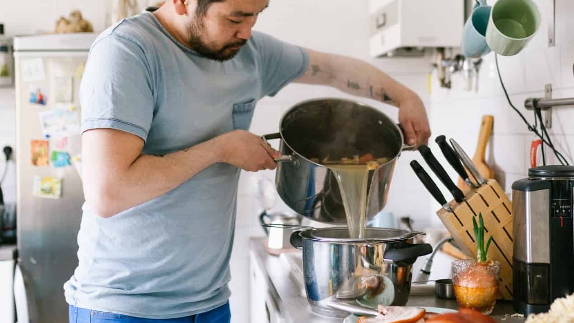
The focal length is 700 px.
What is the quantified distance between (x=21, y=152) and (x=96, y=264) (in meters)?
1.51

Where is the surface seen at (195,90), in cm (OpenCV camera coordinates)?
(-20, -16, 155)

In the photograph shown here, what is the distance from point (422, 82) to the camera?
294 cm

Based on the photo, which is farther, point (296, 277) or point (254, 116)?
point (254, 116)

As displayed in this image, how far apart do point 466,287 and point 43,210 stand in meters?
1.96

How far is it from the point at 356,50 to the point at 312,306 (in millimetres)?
1614

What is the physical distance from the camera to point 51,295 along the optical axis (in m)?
2.90

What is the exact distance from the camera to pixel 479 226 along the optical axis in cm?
163

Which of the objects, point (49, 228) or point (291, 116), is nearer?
point (291, 116)

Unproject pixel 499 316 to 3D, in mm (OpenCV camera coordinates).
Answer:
(449, 329, 1463)

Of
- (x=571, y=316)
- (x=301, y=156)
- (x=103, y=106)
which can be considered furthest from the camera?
(x=301, y=156)

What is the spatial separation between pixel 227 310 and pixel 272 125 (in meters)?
1.29

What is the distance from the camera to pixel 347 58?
1.96m

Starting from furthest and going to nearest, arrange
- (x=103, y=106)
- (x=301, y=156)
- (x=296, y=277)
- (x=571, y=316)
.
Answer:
(x=296, y=277) → (x=301, y=156) → (x=103, y=106) → (x=571, y=316)

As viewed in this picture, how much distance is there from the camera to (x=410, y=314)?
1.32 metres

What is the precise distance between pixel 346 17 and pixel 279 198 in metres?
0.82

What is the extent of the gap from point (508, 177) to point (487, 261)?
667 mm

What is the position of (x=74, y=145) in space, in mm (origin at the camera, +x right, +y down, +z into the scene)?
(-847, -65, 2867)

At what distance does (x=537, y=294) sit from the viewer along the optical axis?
4.69 ft

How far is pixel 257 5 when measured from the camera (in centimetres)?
150

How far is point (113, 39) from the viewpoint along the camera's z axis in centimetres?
142

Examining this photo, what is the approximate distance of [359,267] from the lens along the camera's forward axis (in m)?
1.46

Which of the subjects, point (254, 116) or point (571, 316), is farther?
point (254, 116)
